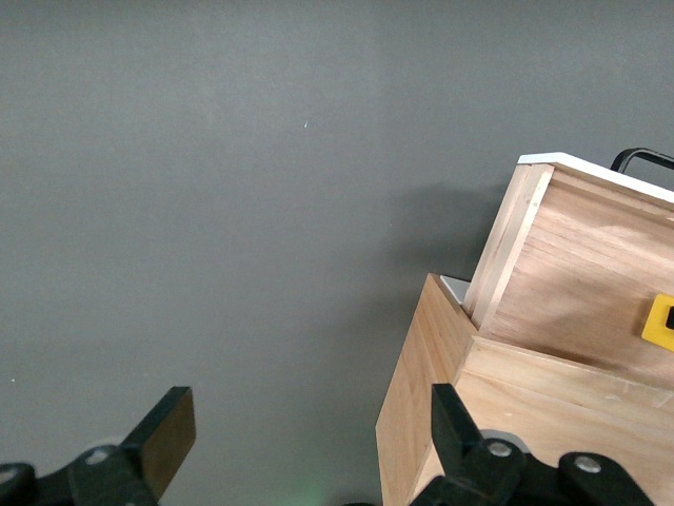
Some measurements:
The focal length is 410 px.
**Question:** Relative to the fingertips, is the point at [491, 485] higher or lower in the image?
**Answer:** lower

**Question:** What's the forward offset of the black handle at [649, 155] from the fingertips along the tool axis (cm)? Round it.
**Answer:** 22

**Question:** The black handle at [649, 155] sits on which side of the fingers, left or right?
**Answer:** right

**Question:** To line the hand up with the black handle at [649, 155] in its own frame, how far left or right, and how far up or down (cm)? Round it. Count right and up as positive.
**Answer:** 30, 14

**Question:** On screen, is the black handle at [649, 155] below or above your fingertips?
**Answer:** above

